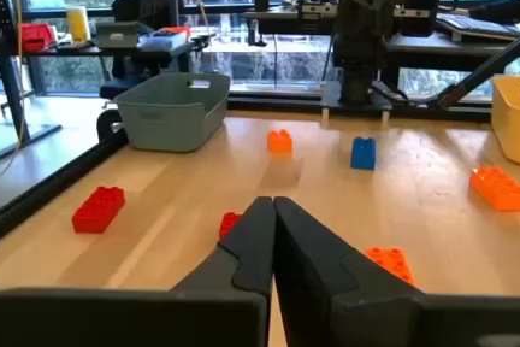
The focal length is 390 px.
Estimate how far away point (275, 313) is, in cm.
30.3
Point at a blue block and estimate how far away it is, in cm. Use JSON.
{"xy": [362, 153], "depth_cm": 52.5}
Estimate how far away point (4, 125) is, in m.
3.719
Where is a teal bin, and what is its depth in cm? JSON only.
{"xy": [173, 107], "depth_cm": 56.6}
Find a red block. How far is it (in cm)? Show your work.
Location: (95, 215)
Edges: (79, 233), (120, 188)
Size in the image = sqrt((120 - 79)^2 + (233 - 188)^2) = 61 px
Actual size ≈ 6.8 cm
Distance from the camera = focal length * actual size / size in the image = 390 * 6.8 / 61 = 43.5 cm
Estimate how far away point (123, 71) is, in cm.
265.4
